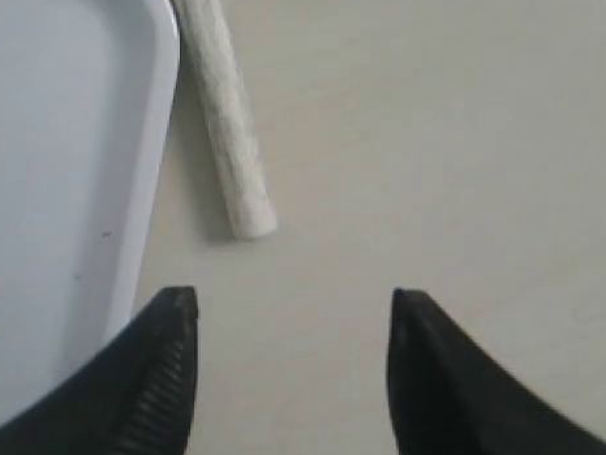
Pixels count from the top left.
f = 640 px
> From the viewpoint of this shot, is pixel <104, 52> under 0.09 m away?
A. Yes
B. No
B
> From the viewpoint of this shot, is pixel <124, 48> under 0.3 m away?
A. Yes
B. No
A
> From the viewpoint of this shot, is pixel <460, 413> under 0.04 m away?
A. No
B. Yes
A
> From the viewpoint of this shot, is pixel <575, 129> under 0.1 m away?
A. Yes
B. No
B
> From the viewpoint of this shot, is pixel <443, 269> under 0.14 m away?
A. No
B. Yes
A
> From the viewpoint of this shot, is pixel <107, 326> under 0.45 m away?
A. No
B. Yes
B
